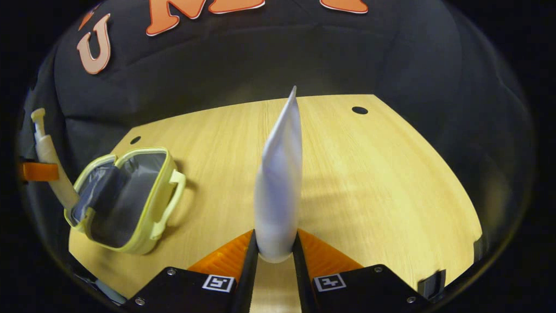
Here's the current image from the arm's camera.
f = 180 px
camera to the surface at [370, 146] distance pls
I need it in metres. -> 0.398 metres.
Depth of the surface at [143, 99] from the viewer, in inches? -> 19.6 inches.
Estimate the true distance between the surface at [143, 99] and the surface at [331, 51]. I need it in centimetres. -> 71.8 centimetres.
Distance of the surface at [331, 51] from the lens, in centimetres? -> 45.0 centimetres.
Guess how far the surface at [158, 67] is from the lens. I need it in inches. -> 16.2 inches.
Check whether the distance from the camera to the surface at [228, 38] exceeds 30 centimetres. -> Yep.
